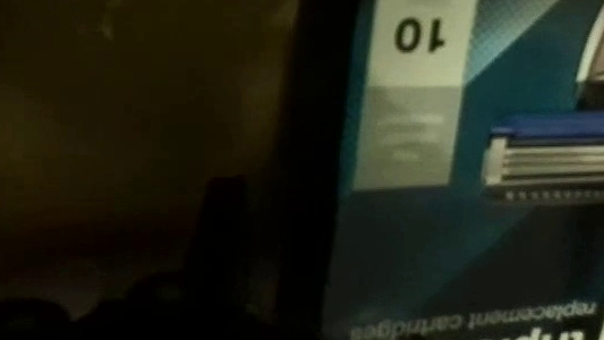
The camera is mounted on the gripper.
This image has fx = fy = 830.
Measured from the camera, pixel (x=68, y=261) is 16.5 centimeters away.
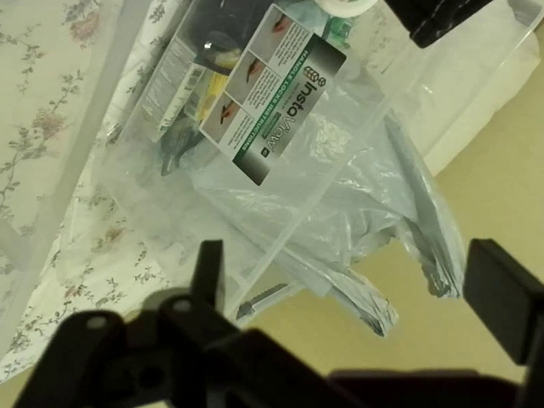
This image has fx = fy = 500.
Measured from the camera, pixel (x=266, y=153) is 50.0 centimeters away.
